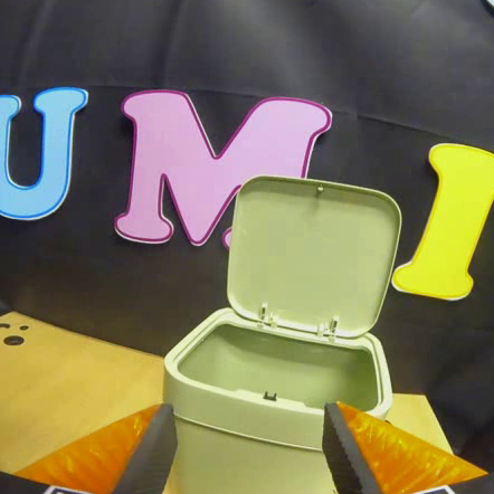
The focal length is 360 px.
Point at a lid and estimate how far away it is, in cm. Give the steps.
Position in the image: (312, 226)
Opposite edges: (231, 244), (392, 267)
Apparent span = sqrt((392 - 231)^2 + (267 - 244)^2) = 163 px
Real span: about 19.3 cm
Distance from the camera = focal length * real span / apparent span = 360 * 19.3 / 163 = 42.6 cm
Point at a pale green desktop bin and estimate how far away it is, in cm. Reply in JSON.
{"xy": [282, 354], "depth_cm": 46.2}
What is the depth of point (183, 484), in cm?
31.1
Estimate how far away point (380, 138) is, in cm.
51.2
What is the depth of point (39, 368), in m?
0.618
